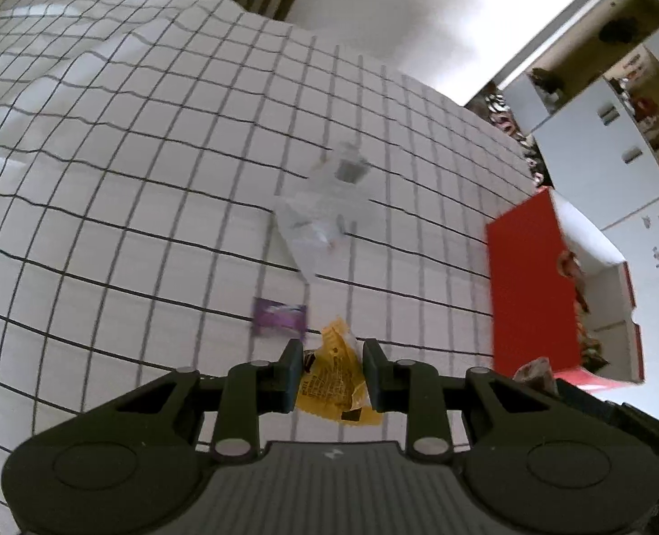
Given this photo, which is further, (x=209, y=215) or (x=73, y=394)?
(x=209, y=215)

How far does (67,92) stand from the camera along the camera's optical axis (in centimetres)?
23.3

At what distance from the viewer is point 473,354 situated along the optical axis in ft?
1.070

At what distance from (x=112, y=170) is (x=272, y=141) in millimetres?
156

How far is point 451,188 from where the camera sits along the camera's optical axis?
0.410 meters

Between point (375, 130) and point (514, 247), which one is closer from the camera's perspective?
point (514, 247)

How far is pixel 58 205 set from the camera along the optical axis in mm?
205

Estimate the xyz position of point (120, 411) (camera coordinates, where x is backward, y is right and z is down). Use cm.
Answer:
(-6.9, -5.3, 3.7)

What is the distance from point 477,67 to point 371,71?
2.949ft

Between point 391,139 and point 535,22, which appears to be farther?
point 535,22

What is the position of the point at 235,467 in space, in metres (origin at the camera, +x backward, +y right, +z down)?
(-0.053, -0.017, 0.037)

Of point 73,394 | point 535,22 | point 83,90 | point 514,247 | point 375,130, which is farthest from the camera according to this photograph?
point 535,22

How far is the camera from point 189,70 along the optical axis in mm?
306

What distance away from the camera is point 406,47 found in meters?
0.995

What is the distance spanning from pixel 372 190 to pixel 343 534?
334 mm

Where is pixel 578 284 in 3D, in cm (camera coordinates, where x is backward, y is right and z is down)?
(-36.9, 33.9, 2.4)

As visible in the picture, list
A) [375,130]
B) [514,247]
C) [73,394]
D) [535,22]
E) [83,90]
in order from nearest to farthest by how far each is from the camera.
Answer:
1. [73,394]
2. [83,90]
3. [514,247]
4. [375,130]
5. [535,22]

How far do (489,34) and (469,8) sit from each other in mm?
133

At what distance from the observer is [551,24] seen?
178.1 centimetres

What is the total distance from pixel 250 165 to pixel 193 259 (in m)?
0.106

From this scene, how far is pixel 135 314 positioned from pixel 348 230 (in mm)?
199

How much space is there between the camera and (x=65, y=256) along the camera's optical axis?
19.8 centimetres

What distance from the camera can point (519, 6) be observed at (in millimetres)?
737
